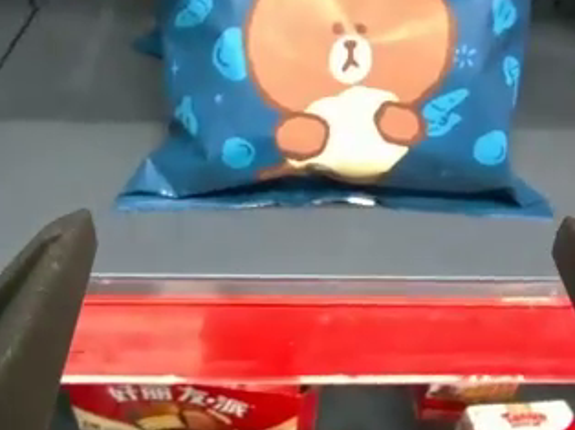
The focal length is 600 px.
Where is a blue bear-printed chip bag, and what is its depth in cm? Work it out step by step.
Location: (345, 24)
Edge pixels: (165, 68), (520, 68)
Span in pixels = 520 - 165 = 355 px
Physical span: about 16.1 cm
Distance = focal length * physical span / span in pixels = 600 * 16.1 / 355 = 27.2 cm
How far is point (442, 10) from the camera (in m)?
0.252
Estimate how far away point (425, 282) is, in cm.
26.0
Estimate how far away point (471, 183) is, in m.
0.282
